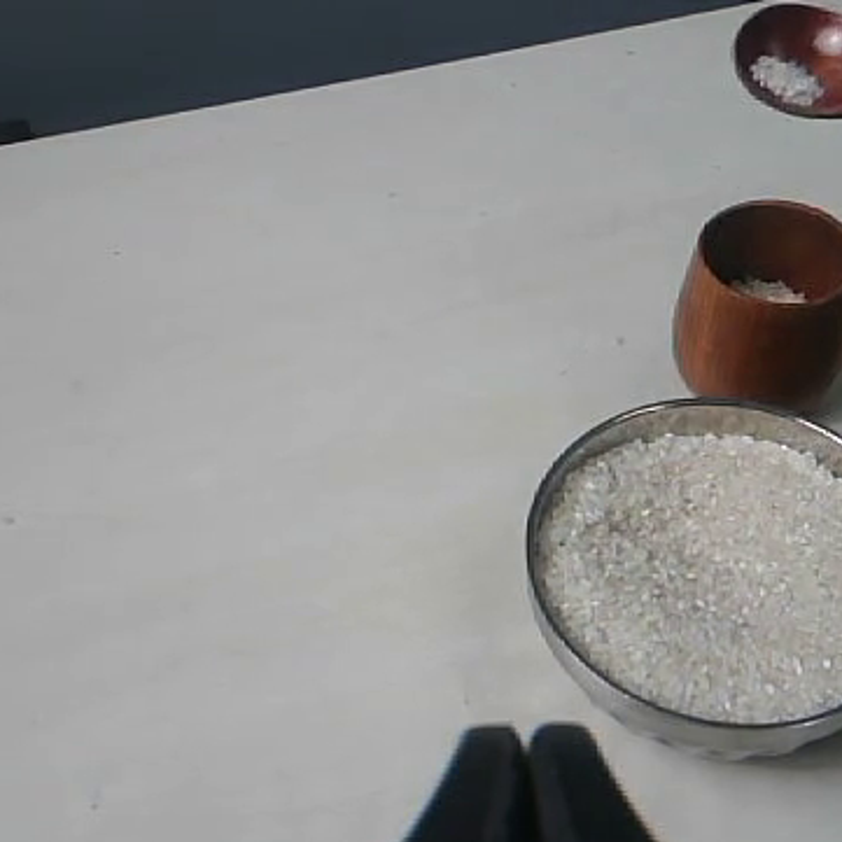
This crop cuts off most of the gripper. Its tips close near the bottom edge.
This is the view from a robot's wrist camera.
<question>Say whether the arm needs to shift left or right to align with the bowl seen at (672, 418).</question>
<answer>right</answer>
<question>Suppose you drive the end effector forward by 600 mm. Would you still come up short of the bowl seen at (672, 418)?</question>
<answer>no</answer>
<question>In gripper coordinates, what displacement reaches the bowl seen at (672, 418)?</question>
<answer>right: 61 mm; down: 51 mm; forward: 324 mm</answer>
